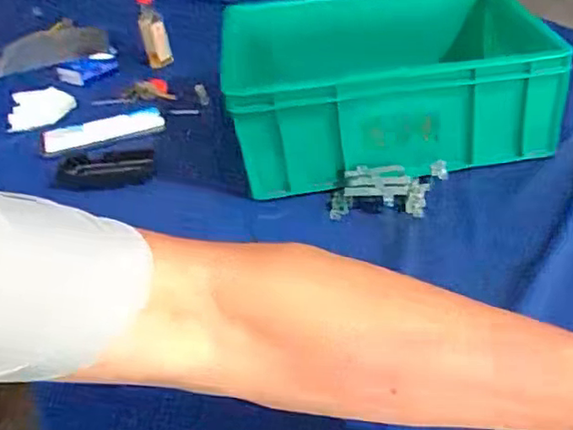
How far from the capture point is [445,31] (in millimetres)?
848

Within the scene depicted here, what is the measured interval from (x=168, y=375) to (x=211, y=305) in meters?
0.04

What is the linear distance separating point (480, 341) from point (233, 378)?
122 millimetres

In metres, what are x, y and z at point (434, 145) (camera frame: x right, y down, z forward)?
(0.178, -0.085, 0.701)

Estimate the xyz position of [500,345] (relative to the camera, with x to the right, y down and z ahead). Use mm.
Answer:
(105, 64, 279)

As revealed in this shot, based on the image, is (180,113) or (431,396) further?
(180,113)

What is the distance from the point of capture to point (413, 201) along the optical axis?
680 mm

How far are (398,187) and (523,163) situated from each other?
0.18 meters

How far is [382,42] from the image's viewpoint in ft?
2.90

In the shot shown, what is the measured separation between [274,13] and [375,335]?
0.69 meters

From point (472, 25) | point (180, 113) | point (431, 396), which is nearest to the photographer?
point (431, 396)

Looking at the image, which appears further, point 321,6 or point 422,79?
point 321,6

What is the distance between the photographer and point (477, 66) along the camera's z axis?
0.63 meters

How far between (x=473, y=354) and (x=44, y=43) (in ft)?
3.32

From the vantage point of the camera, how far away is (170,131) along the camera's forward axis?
3.003 feet

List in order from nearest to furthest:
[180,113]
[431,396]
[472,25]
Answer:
[431,396], [472,25], [180,113]

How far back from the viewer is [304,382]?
29.7 cm

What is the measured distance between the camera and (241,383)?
11.92 inches

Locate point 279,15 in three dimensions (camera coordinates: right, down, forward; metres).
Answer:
(-0.005, -0.288, 0.882)

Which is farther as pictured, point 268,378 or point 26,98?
point 26,98

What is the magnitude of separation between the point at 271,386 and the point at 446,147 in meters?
0.48

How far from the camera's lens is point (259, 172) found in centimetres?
74.0

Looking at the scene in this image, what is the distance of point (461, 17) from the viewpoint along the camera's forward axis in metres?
0.83
